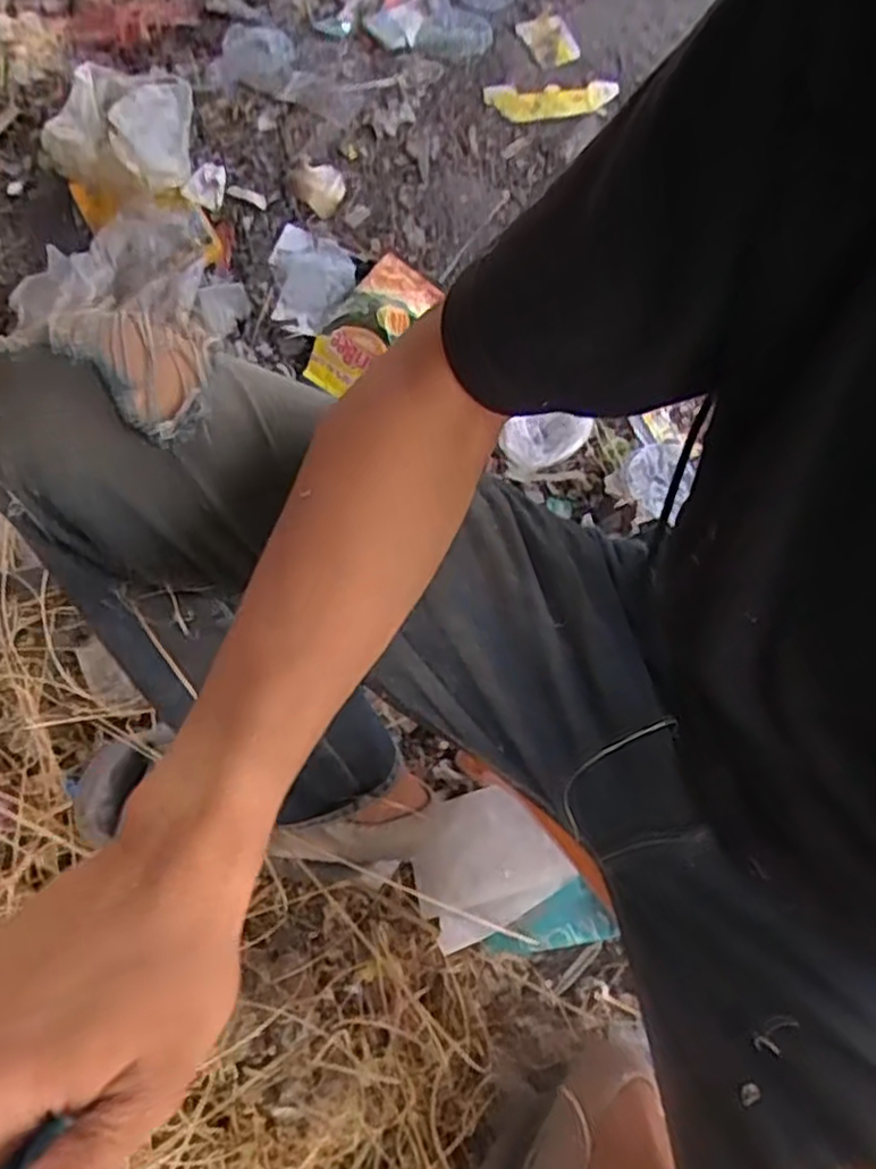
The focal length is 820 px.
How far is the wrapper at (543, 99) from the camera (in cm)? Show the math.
Endpoints: (484, 103), (617, 96)
Real span ≈ 16.9 cm
Span in pixels = √((617 − 484)² + (103 − 96)²) = 133 px
Depth = focal length × real span ÷ span in pixels = 820 × 16.9 ÷ 133 = 104.2 cm
